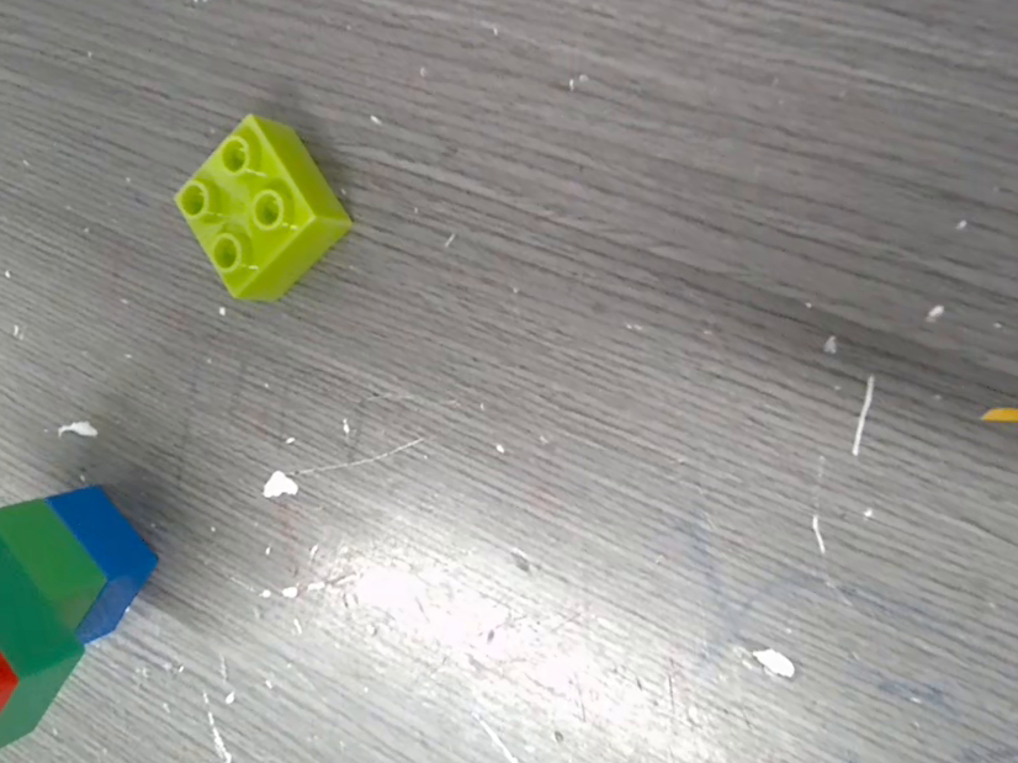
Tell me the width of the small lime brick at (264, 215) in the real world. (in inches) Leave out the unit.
1.4
